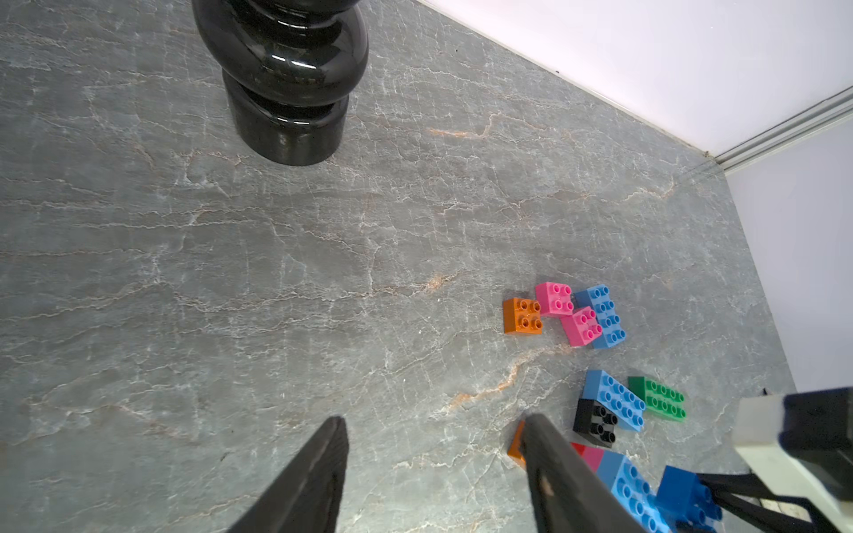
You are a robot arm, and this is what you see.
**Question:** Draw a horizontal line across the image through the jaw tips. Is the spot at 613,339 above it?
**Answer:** Yes.

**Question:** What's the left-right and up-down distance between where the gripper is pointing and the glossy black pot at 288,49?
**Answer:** Roughly 8.7 cm to the left and 11.5 cm up.

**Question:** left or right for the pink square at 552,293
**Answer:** Should be right.

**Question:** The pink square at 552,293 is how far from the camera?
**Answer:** I'd estimate 32.0 cm.

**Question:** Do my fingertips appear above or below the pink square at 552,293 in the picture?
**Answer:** In the picture, the fingertips are below the pink square at 552,293.

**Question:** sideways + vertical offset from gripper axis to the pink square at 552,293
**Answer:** To center the pink square at 552,293 on the tool axis, the gripper moves 13.0 cm to the right and 8.4 cm down.

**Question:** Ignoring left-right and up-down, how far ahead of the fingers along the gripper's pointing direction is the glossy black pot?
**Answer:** 15.7 cm forward.

